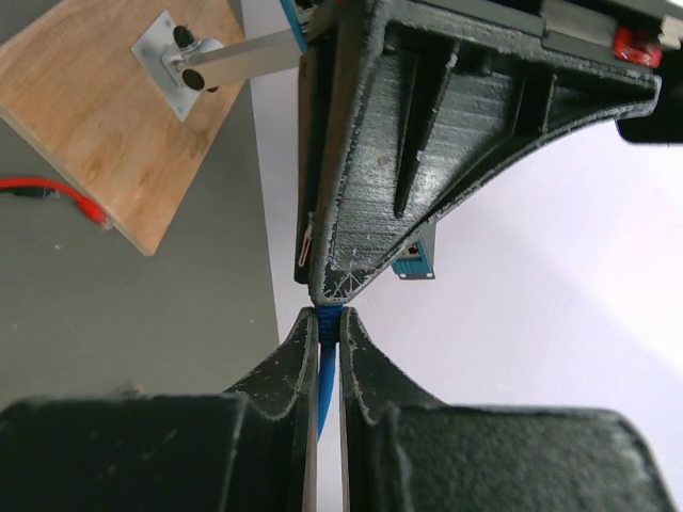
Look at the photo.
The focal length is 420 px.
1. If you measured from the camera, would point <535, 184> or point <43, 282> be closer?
Looks like point <43, 282>.
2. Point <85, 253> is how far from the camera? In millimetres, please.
I'd say 404 millimeters.
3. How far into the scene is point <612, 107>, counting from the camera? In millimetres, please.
Around 130 millimeters.
